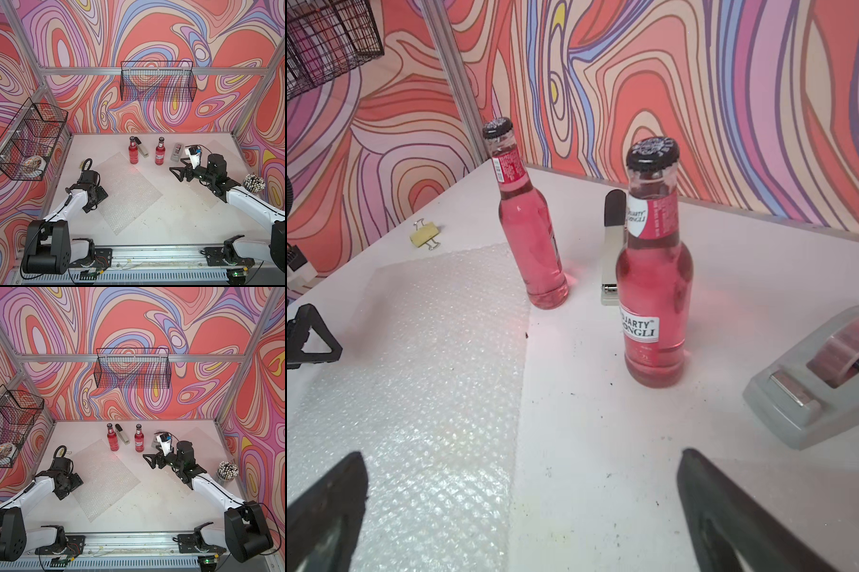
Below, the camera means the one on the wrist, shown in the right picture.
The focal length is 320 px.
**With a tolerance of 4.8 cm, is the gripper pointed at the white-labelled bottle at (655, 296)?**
no

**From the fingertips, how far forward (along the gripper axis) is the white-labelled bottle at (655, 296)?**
approx. 140 mm

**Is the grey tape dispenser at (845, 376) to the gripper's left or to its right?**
right

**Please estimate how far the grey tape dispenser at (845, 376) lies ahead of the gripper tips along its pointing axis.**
approx. 126 mm

